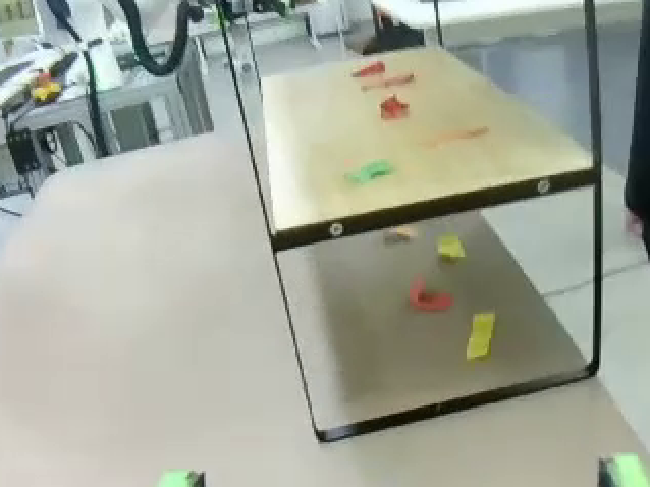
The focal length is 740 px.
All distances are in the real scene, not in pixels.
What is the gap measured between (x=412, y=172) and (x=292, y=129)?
172mm

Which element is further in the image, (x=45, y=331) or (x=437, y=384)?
(x=45, y=331)

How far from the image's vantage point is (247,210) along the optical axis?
904 mm

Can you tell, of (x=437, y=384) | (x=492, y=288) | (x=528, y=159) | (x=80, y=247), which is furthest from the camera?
(x=80, y=247)

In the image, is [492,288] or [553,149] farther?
[492,288]

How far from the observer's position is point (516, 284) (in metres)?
0.628

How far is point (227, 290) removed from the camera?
74.1 centimetres

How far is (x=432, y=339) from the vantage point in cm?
58.7

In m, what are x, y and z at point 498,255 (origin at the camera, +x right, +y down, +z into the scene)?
(0.160, 0.011, 0.676)

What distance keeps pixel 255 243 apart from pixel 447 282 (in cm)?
25.0

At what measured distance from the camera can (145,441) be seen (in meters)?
0.554

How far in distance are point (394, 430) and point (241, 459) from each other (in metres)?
0.110

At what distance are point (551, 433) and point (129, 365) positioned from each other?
383 millimetres

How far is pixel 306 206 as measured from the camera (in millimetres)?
467

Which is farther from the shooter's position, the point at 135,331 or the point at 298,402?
the point at 135,331

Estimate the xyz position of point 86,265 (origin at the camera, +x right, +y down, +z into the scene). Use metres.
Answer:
(-0.295, 0.027, 0.890)

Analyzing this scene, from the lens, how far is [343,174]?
0.499m

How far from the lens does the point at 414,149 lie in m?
0.509

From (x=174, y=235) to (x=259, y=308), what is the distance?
257 mm

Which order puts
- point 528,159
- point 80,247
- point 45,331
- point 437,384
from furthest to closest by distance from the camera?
point 80,247
point 45,331
point 437,384
point 528,159

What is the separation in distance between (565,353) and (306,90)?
14.00 inches

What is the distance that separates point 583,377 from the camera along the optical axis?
19.72 inches

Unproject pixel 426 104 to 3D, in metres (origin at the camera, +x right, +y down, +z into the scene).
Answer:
(0.082, -0.113, 0.593)
